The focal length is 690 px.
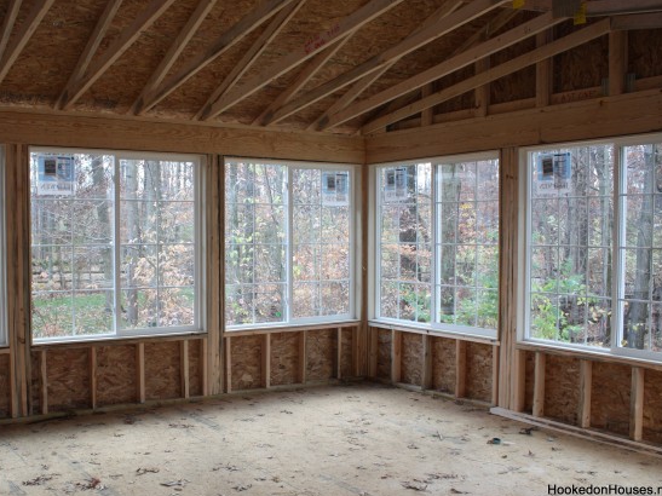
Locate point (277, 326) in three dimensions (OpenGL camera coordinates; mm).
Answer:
(-555, -812, -7133)

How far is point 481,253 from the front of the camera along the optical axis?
6.53 metres

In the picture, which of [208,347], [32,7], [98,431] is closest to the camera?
[32,7]

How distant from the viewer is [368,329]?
7.71m

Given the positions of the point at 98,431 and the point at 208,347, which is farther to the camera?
the point at 208,347

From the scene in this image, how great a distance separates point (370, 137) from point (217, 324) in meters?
2.66

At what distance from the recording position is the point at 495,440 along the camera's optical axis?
17.8ft

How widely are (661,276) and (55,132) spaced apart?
516 cm

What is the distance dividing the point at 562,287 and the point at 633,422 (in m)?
1.22

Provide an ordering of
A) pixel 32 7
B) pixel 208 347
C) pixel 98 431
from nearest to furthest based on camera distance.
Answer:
pixel 32 7 → pixel 98 431 → pixel 208 347

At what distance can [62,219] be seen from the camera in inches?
242

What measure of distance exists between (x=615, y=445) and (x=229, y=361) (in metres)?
3.60

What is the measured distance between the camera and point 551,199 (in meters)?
5.96

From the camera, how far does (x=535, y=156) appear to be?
6089 millimetres

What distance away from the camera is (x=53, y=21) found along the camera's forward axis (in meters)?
5.21

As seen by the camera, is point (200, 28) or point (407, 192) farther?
point (407, 192)

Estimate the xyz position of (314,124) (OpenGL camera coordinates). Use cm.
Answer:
(-18, 132, -727)

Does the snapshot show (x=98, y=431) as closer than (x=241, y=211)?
Yes

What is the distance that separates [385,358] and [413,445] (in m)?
2.33

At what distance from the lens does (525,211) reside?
20.1ft

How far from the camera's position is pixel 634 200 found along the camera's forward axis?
17.5 feet

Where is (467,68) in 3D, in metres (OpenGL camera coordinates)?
(1.31, 1.73, -6.61)

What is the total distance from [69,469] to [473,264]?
393cm
